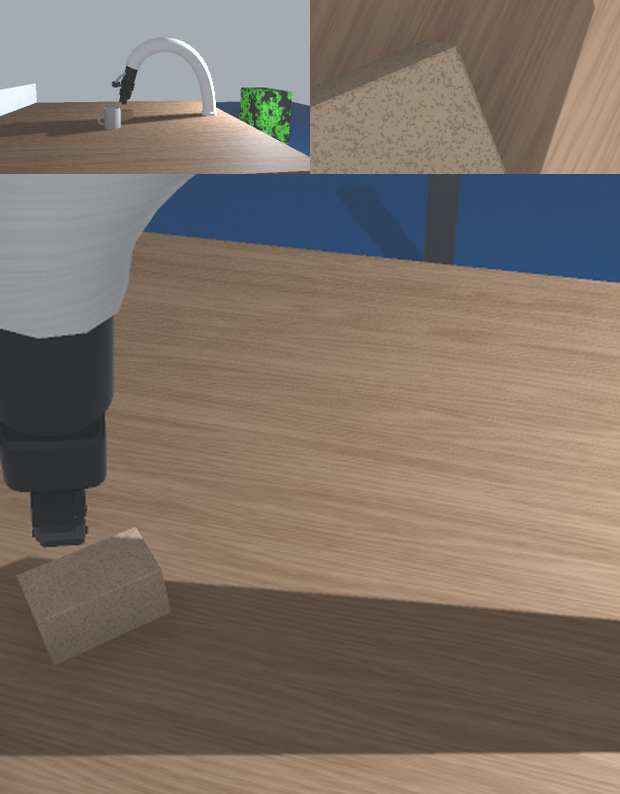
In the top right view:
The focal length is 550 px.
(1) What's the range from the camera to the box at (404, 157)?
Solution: about 5.5 in
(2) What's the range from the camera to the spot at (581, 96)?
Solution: about 7.9 in
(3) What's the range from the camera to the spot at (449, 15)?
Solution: about 7.3 in
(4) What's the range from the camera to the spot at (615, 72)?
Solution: about 8.0 in
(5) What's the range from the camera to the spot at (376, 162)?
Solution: about 5.4 in
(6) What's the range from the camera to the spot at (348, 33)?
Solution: about 7.0 in
